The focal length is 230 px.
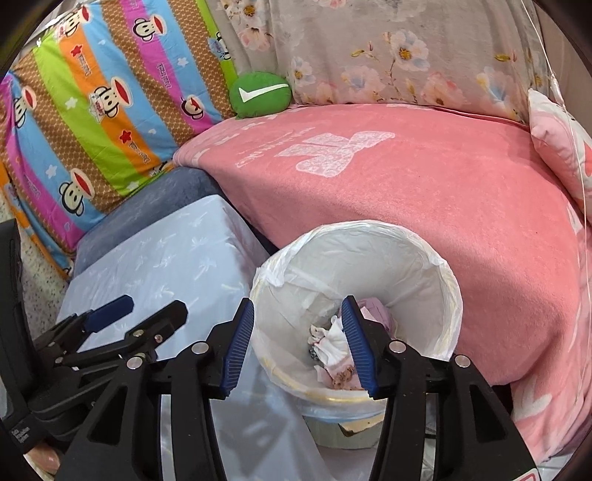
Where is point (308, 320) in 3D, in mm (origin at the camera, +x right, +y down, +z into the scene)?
(18, 128, 395)

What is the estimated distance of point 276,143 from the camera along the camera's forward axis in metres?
0.62

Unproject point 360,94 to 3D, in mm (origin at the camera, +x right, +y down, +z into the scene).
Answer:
(279, -683, 817)

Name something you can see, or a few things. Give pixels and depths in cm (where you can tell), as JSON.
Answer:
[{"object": "striped monkey-print pillow", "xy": [93, 111]}, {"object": "green round cushion", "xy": [259, 94], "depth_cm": 103.5}, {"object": "pink blanket", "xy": [426, 192], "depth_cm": 30.6}, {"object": "white bag liner", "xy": [374, 259], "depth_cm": 35.2}]

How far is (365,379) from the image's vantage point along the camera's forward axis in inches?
2.98

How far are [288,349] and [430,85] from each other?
928 millimetres

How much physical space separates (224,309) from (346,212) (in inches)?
9.26

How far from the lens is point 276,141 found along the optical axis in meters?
0.64

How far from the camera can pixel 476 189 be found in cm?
28.0

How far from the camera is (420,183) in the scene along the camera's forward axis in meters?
0.33

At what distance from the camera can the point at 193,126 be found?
100.5 cm

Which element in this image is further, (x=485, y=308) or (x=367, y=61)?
(x=367, y=61)

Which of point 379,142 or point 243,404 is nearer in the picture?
point 243,404

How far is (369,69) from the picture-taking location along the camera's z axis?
0.69 metres

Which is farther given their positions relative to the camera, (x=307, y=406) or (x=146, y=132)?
(x=146, y=132)

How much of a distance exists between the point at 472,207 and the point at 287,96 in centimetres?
116.9

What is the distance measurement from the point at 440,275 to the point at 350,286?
0.19 meters

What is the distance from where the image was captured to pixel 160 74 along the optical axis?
28.12 inches
